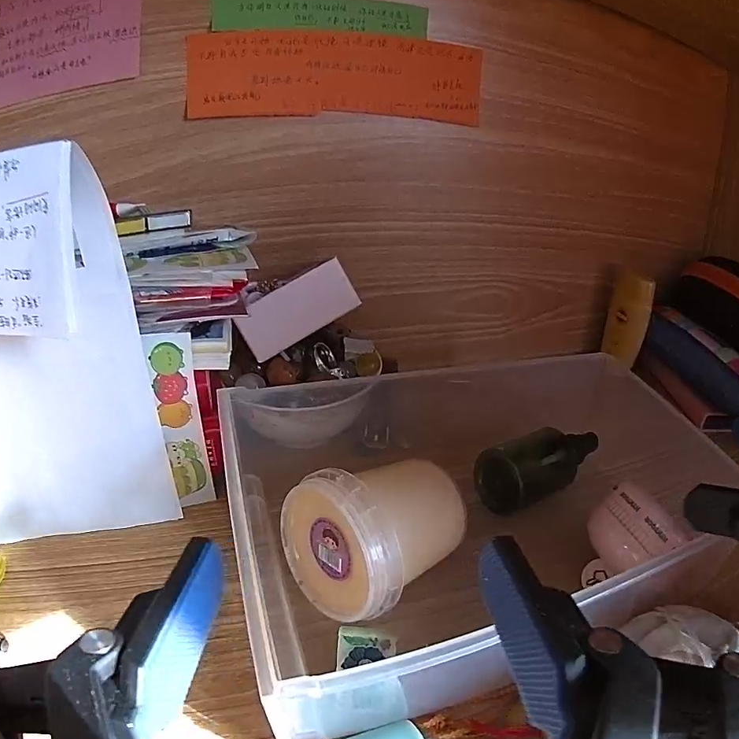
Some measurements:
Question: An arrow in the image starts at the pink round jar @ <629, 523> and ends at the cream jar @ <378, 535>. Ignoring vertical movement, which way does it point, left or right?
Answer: left

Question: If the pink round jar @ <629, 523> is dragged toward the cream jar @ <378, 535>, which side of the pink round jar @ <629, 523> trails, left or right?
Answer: right

